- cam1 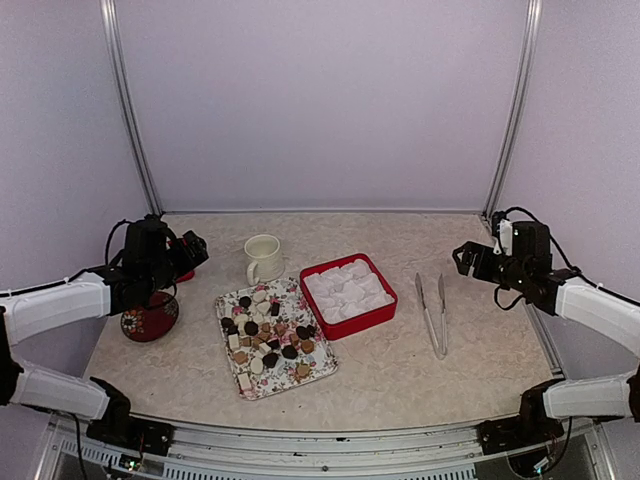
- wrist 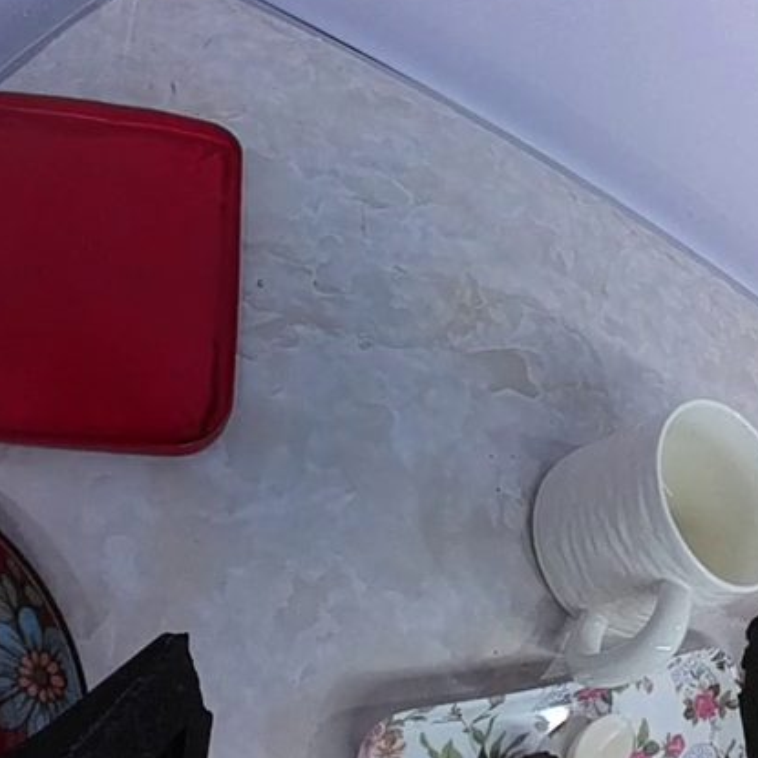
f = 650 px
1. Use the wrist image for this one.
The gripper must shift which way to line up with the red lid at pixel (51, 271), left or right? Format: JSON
{"value": "left"}
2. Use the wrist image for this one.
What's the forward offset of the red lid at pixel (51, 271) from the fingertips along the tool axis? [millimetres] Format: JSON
{"value_mm": 173}
